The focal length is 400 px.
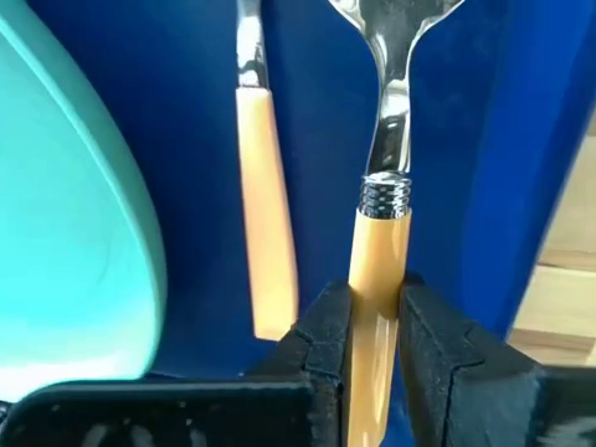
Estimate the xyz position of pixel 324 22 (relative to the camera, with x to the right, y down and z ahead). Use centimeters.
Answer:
(0.8, -6.0, 12.0)

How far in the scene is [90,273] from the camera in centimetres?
20.9

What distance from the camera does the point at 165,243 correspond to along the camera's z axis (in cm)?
18.6

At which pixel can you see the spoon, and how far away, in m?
(390,148), 0.089 m

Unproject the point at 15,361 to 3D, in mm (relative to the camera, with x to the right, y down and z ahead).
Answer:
(-156, 77, 237)

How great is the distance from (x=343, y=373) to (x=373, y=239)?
34 millimetres

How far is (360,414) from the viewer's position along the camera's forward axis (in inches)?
4.45

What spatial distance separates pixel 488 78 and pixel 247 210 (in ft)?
0.308

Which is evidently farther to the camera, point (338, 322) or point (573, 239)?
point (573, 239)

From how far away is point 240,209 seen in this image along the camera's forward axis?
6.53 inches

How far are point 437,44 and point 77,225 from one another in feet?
0.555

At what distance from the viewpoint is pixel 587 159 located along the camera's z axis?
119 millimetres

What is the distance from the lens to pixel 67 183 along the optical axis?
0.180 meters

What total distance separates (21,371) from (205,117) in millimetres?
190

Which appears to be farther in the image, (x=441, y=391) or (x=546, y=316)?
(x=546, y=316)

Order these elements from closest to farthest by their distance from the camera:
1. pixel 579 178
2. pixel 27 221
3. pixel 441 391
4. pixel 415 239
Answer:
1. pixel 441 391
2. pixel 579 178
3. pixel 415 239
4. pixel 27 221

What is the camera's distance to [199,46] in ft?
0.438

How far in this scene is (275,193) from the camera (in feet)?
0.496
